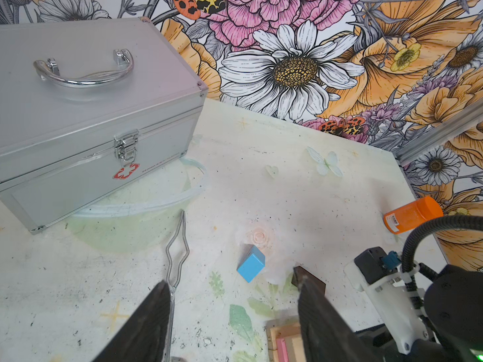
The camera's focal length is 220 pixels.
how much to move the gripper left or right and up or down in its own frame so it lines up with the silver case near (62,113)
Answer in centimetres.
left by 16.7 cm and up by 3.3 cm

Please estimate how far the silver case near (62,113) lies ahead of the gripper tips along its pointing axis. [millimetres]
around 159 mm

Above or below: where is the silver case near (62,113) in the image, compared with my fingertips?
above

